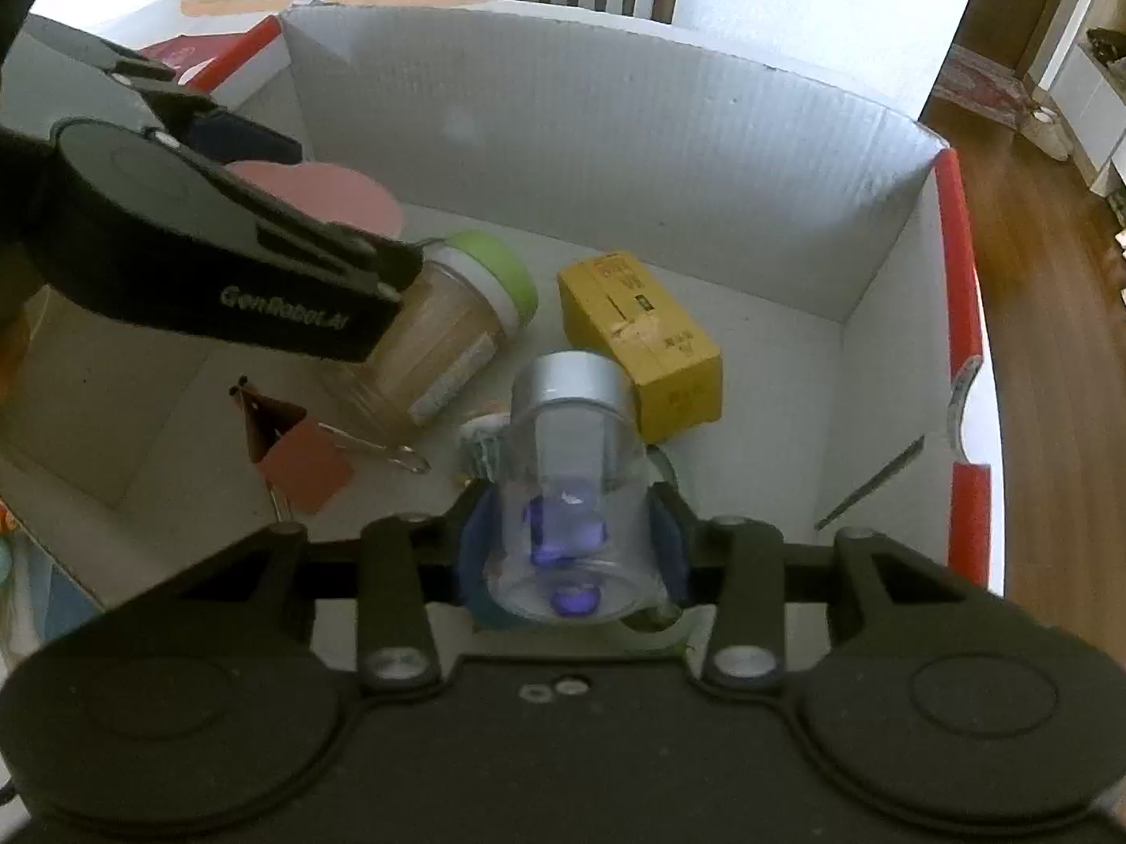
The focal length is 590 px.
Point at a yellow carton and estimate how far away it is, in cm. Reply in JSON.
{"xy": [642, 339], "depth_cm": 19.2}
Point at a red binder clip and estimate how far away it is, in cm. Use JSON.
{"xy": [294, 450], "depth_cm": 16.9}
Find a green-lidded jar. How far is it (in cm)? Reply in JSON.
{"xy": [460, 323], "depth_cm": 20.3}
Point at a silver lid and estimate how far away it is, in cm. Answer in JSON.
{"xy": [574, 381], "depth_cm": 14.5}
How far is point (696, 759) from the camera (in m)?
0.043
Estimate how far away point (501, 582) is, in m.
0.115
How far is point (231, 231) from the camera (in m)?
0.096
